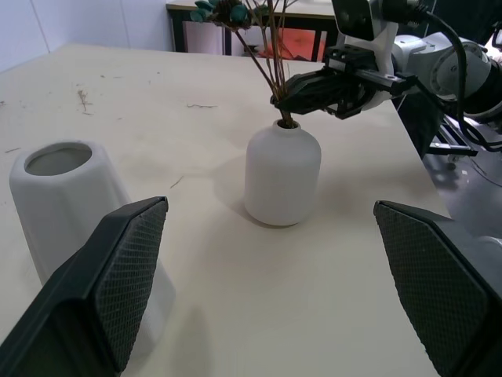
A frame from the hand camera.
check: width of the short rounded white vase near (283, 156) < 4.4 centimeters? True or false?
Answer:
False
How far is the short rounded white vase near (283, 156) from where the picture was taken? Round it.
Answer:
27 centimeters
